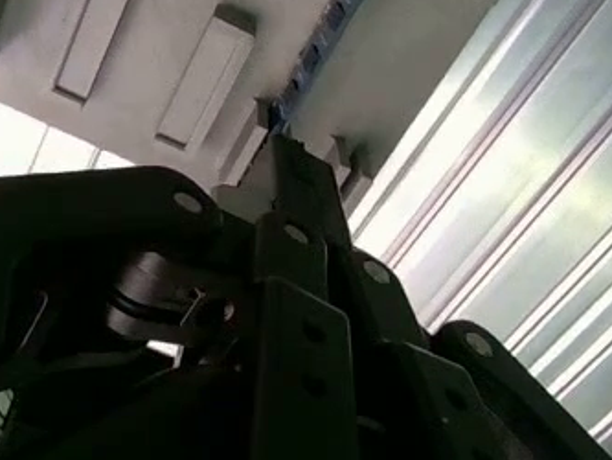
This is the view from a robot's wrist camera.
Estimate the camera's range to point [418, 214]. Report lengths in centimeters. 32.6 centimeters
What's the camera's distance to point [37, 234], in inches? 3.5 inches
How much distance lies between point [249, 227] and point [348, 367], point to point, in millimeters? 43 millimeters
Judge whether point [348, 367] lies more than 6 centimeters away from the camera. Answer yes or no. yes
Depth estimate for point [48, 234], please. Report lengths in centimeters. 9.1 centimeters
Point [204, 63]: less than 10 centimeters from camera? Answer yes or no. no
